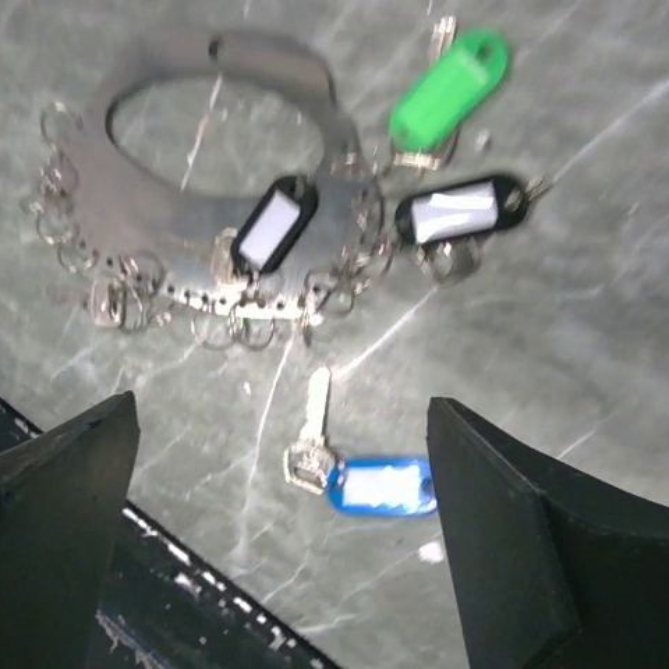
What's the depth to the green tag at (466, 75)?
It's 21.4 centimeters away.
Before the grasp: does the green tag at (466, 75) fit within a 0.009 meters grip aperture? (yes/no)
No
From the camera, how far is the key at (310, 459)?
Roughly 26.2 centimeters from the viewpoint.
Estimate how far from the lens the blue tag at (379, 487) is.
The camera is 24.6 centimeters from the blue tag at (379, 487).
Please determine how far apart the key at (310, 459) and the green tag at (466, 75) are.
I'd say 16.3 centimeters.
